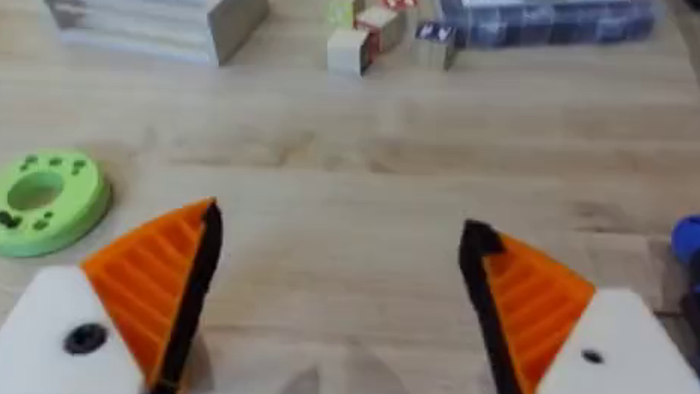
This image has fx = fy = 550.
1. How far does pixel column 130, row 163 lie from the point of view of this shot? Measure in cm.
42 centimeters
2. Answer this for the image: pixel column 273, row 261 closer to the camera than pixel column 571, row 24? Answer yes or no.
yes
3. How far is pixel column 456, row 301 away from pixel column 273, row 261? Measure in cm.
12 centimeters
